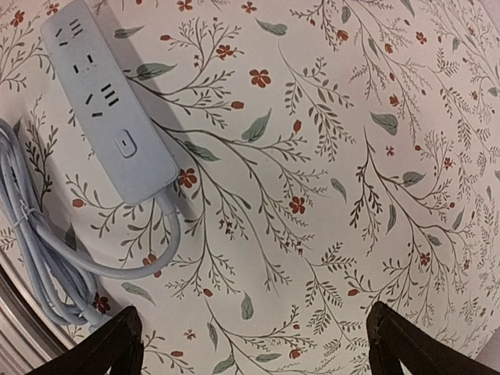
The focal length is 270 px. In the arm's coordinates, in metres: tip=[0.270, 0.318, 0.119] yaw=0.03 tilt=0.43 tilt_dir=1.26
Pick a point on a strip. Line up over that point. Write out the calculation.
Strip: pixel (109, 101)
Going straight down, the gripper lands at: (231, 250)
Gap right in the picture: about -0.083 m
Gap up in the picture: about 0.109 m
Picture right, in the arm's axes = (cos(yaw), sin(yaw)) = (cos(0.03), sin(0.03)) = (1.000, 0.030)
Picture up, in the arm's axes = (-sin(yaw), cos(yaw)) = (-0.030, 1.000)
Move = gap right * picture right + gap up * picture up = -0.083 * (1.000, 0.030) + 0.109 * (-0.030, 1.000) = (-0.086, 0.107) m
New position = tip + move = (0.270, 0.318) + (-0.086, 0.107) = (0.184, 0.425) m
Length of the move = sqrt((-0.086)^2 + 0.107^2) = 0.137 m
Already lined up (within 0.02 m)? 0.137 >= 0.02, so no
